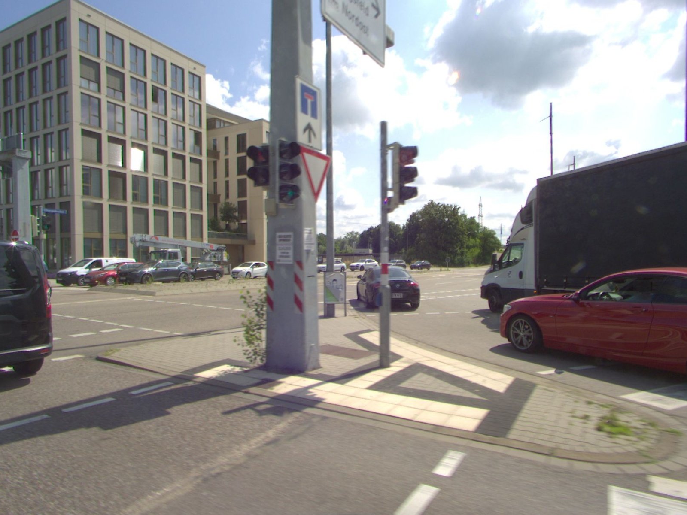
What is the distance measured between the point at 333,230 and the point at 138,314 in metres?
6.15

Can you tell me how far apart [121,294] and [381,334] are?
46.2 ft

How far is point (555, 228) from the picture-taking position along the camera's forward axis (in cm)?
1078

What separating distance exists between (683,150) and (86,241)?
4855cm

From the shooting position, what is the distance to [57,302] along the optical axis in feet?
18.4

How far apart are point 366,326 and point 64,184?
149ft

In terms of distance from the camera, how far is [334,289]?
1213 cm

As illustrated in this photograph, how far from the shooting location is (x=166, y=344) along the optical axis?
785 centimetres

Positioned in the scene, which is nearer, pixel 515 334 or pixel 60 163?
pixel 515 334

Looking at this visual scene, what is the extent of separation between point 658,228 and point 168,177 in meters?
52.2

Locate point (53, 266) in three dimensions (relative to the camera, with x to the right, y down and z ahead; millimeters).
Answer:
(-3741, 112, 5481)

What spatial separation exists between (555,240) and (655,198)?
253 cm

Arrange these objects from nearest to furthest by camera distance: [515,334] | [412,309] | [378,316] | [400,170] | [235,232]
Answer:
[400,170]
[515,334]
[378,316]
[412,309]
[235,232]

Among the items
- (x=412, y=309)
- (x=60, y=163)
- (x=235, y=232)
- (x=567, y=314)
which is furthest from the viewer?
(x=235, y=232)

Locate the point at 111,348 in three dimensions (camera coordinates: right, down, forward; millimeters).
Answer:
(-4064, 1537, 7400)

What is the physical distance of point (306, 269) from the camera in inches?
230

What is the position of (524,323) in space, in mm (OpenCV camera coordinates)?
(3029, 1075, 7027)

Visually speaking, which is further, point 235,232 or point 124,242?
point 235,232

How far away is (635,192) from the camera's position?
8856 millimetres

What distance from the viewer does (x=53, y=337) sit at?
17.6 feet

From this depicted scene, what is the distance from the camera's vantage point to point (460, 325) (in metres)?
10.6

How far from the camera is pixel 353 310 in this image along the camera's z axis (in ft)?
46.0

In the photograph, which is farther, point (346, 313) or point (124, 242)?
point (124, 242)
